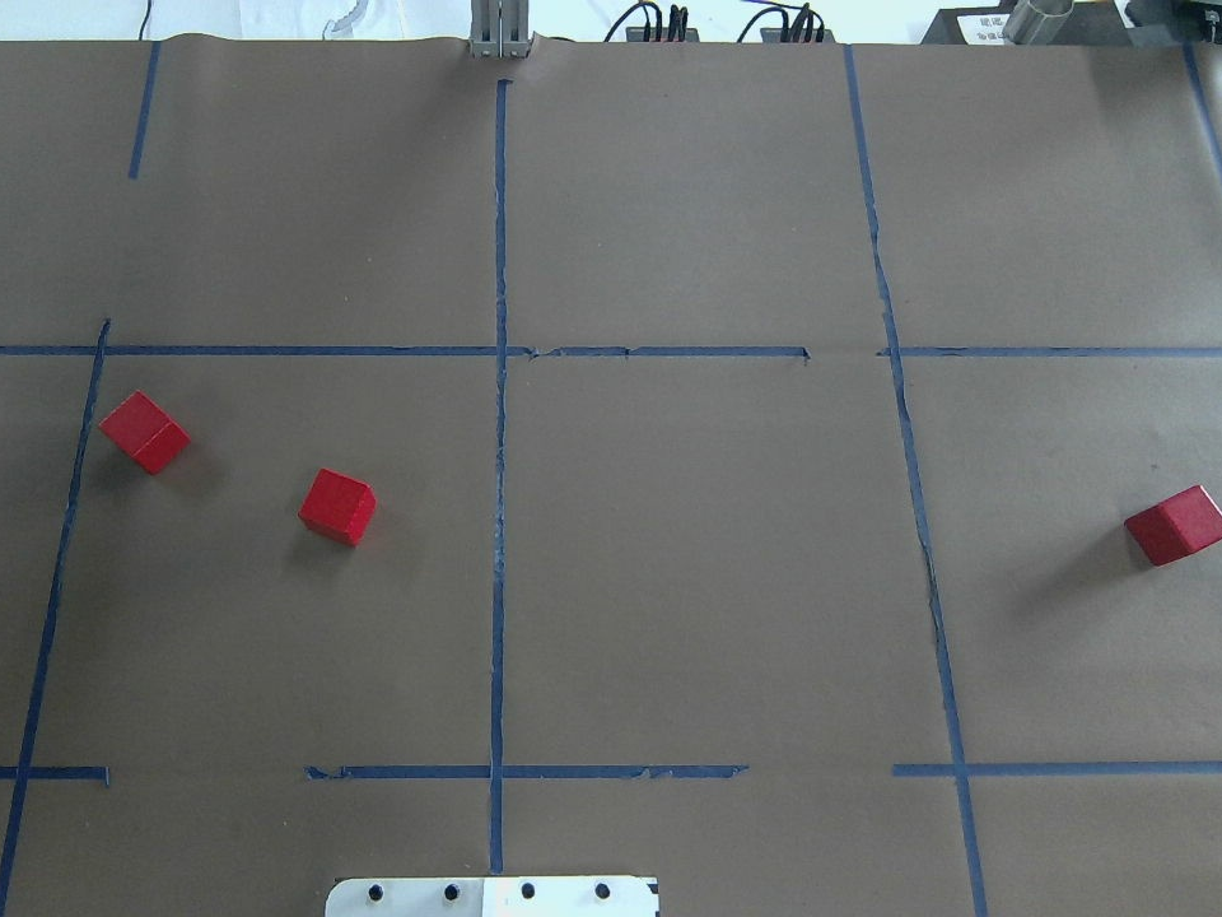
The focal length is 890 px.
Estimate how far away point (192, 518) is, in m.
0.83
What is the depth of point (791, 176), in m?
0.98
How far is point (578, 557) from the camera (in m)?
0.82
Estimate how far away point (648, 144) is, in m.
0.99
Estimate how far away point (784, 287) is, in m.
0.93
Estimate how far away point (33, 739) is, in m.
0.76
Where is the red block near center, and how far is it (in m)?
(337, 506), 0.788 m
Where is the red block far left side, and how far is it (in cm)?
(154, 440), 80.7 cm
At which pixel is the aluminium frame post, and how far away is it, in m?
(498, 29), 0.989 m
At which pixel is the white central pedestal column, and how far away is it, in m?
(385, 895), 0.711 m
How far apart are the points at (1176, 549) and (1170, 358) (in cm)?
22.3
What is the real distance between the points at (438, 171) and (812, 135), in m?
0.42
